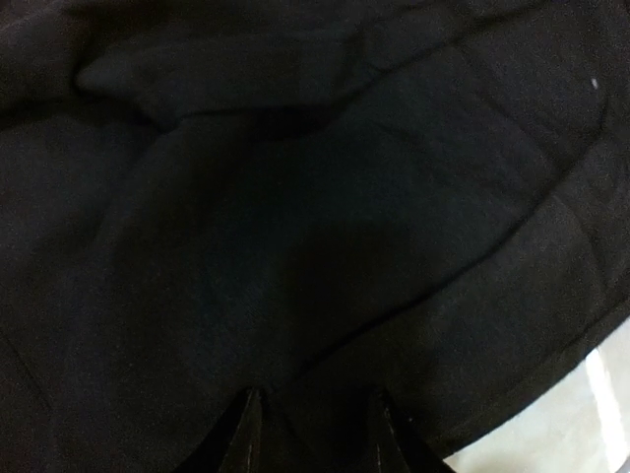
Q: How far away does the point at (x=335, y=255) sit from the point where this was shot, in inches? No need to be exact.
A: About 4 in.
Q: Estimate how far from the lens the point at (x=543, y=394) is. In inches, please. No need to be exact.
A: Roughly 4 in from the viewpoint.
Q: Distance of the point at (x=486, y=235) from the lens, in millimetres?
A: Roughly 100 mm.
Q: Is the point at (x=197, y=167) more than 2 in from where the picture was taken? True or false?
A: True
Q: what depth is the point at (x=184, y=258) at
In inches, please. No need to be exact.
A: Its depth is about 4 in.
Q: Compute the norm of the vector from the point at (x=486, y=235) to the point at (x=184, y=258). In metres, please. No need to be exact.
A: Looks like 0.10 m.
